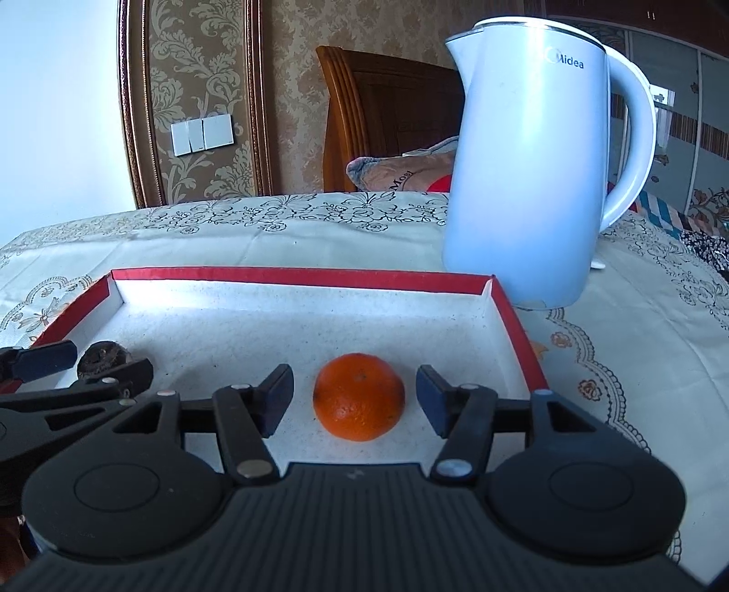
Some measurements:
nearer item, the pale blue kettle at 543,173 vs the orange at 359,395 - The orange
the spot at pixel 538,406 depth estimate - 0.076 meters
the red-rimmed white tray at 300,278 observed depth - 0.239 meters
the spot at pixel 195,345 compared to the spot at pixel 80,237, nearer - The spot at pixel 195,345
